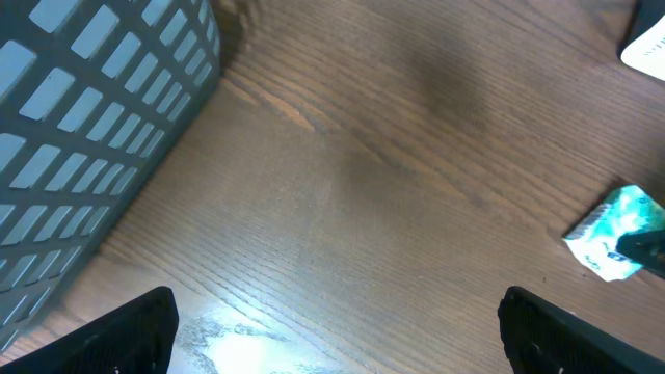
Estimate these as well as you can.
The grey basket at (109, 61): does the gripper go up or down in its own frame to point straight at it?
Up

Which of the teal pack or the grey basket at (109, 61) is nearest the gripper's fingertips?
The grey basket

